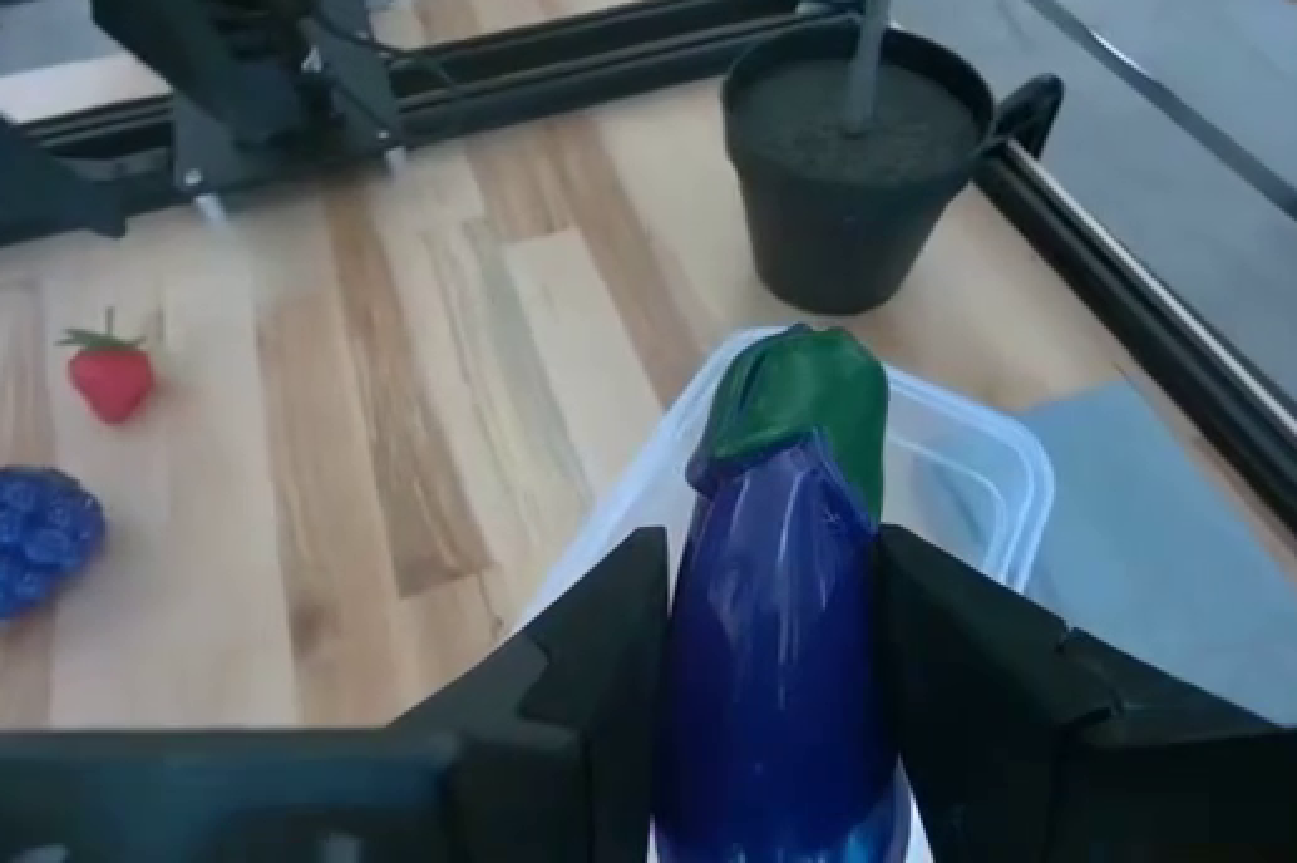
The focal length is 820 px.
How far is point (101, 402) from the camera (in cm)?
37.0
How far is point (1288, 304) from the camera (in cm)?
158.7
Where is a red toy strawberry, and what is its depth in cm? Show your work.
Position in the image: (111, 365)
Edges: (91, 332), (132, 415)
Apparent size = √((132 - 91)² + (415 - 332)²) = 93 px
Actual size ≈ 4.1 cm
Depth = focal length × actual size / apparent size = 820 × 4.1 / 93 = 36.2 cm
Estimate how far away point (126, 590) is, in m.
0.331
